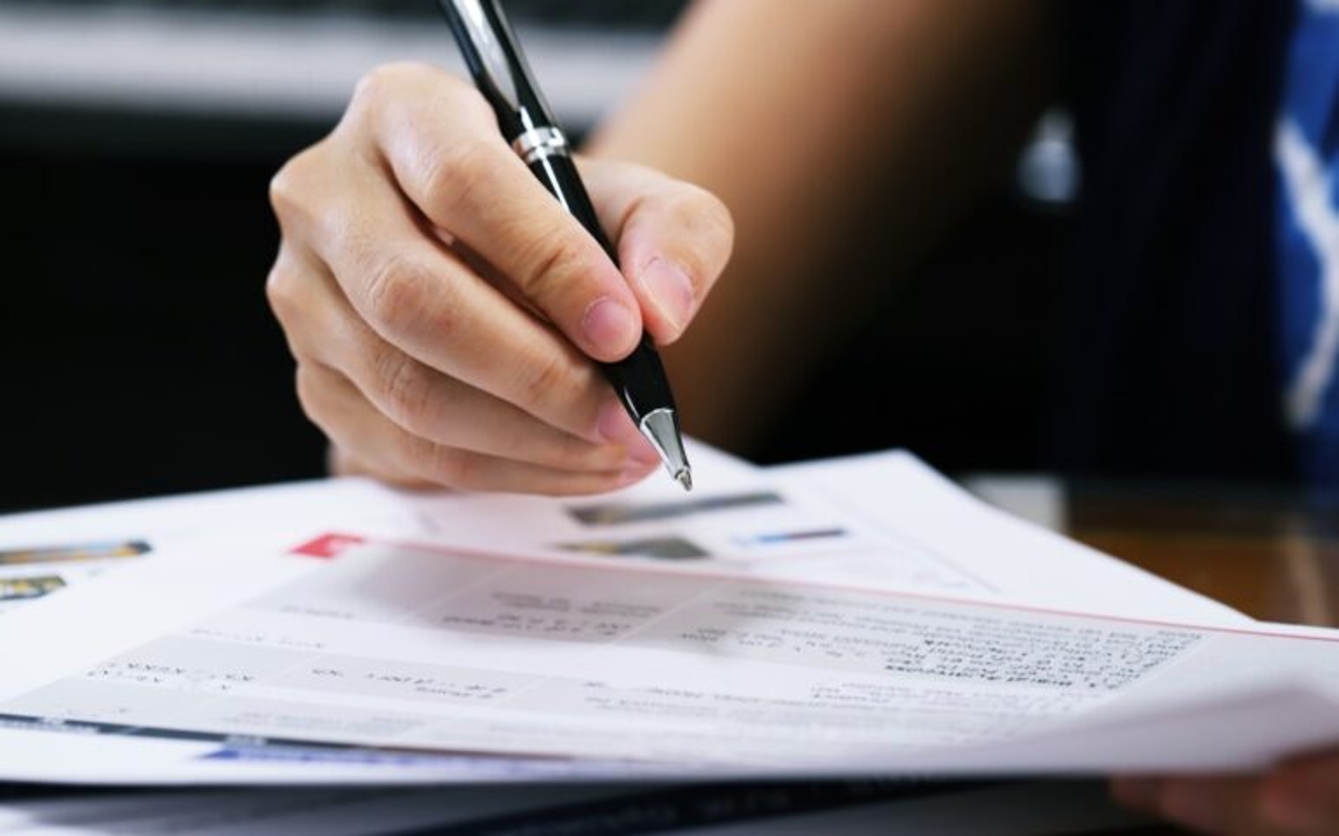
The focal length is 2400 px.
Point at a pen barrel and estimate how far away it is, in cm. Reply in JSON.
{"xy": [646, 357], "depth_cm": 47.4}
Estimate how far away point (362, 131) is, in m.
0.514
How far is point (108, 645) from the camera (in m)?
0.450
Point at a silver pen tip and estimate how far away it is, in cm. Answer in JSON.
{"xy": [668, 444], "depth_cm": 46.8}
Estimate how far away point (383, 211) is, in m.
0.496
